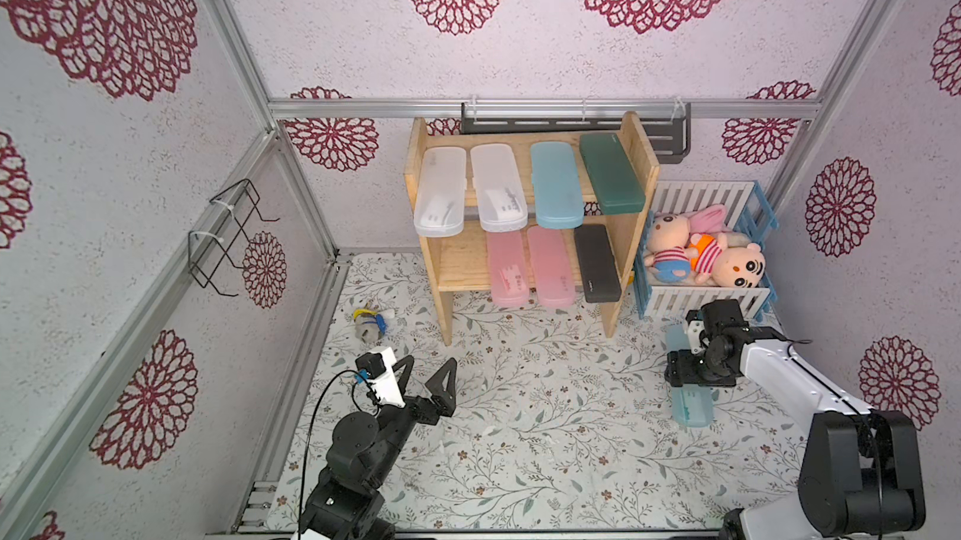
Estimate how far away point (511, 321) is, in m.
1.091
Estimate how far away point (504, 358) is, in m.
1.022
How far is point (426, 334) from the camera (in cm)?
106.6
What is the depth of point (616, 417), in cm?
92.6
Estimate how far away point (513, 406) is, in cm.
94.5
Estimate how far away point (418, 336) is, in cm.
106.1
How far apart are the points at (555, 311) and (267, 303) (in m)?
0.668
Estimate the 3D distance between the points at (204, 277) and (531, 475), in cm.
67.8
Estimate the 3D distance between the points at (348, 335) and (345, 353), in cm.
5.1
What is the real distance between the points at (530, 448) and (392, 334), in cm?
43.0
